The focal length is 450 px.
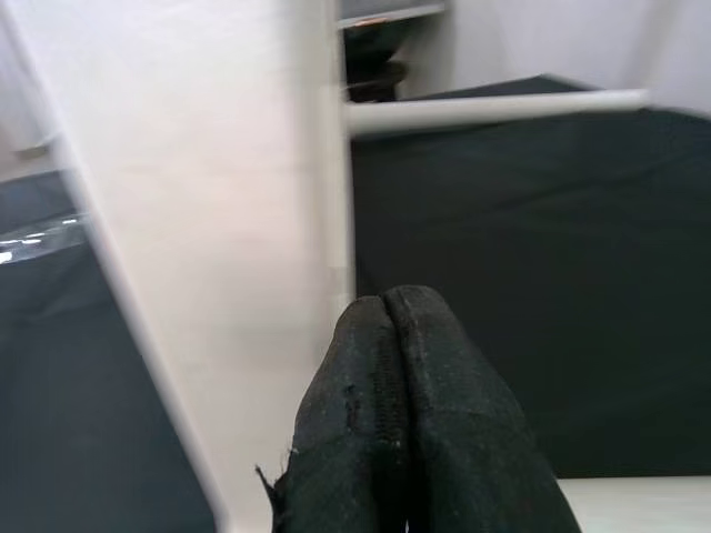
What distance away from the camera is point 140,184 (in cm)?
10.2

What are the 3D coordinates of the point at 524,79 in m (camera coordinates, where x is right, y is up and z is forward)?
(0.268, 0.328, 0.767)

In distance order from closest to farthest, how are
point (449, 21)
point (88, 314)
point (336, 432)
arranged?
point (336, 432)
point (88, 314)
point (449, 21)

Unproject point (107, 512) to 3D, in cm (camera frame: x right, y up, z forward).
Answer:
(-11.4, -10.5, 19.5)

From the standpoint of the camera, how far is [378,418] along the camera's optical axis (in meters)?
0.060

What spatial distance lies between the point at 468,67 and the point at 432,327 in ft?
3.129

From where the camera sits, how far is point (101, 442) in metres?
0.225

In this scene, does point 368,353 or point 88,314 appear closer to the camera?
point 368,353

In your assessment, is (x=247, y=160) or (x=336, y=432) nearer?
(x=336, y=432)

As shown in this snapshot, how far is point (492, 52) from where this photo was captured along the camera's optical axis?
0.845 meters

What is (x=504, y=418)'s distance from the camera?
6.1 centimetres

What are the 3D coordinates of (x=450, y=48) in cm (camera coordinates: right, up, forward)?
(17.4, 47.0, 94.5)

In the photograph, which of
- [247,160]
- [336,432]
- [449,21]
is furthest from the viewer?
[449,21]

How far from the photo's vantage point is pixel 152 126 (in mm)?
96

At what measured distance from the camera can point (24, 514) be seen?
0.647 ft

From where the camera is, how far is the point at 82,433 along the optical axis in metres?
0.230

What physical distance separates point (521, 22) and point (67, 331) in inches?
32.59

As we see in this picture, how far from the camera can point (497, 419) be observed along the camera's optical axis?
0.061 m

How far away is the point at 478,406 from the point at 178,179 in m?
0.079

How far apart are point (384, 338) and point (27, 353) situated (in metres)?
0.307

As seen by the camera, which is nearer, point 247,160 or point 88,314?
point 247,160

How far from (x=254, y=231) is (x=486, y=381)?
0.062 m
